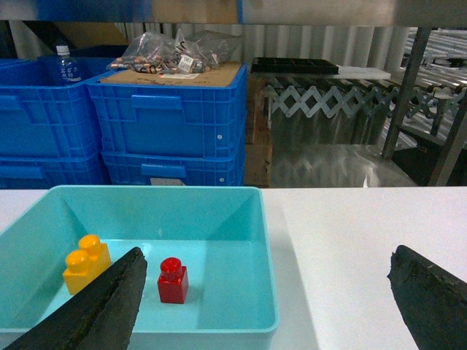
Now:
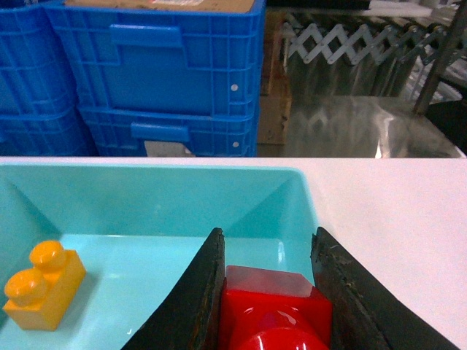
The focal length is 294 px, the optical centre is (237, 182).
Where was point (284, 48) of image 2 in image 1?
[268, 105]
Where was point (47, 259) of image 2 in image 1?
[90, 246]
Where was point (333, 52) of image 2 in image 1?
[310, 107]
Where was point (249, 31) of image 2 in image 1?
[229, 98]
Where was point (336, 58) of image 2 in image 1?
[312, 113]
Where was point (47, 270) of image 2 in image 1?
[90, 253]
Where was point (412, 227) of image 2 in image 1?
[348, 235]
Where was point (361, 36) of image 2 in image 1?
[332, 94]
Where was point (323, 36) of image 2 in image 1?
[301, 95]
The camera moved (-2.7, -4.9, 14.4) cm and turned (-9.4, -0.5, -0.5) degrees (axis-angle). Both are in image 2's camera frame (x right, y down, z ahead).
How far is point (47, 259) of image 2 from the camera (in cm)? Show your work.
Match in image 1: (90, 246)
Lens distortion: small
With the camera's turn undone = (90, 246) rotated by (9.4, 0.5, 0.5) degrees = (96, 195)
Shift in y = 195 - 259 = -64 px
Pixels from centre = 195 - 182 = 13 px
Depth = (focal length × move down - pixels from centre × move ahead) / shift = (294 × (-4.9) - 13 × 14.4) / (-64) = (-1440.6 - 187.2) / (-64) = -1627.8 / (-64) = 25.4 cm
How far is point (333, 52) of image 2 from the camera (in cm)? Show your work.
Match in image 1: (310, 107)
Lens distortion: small
With the camera's turn undone = (310, 107) rotated by (9.4, 0.5, 0.5) degrees = (318, 53)
Shift in x = 318 - 333 = -15 px
Pixels from centre = 318 - 237 = 81 px
Depth = (focal length × move right - pixels from centre × move ahead) / shift = (294 × (-2.7) - 81 × 14.4) / (-15) = (-793.8 - 1166.4) / (-15) = -1960.2 / (-15) = 130.7 cm
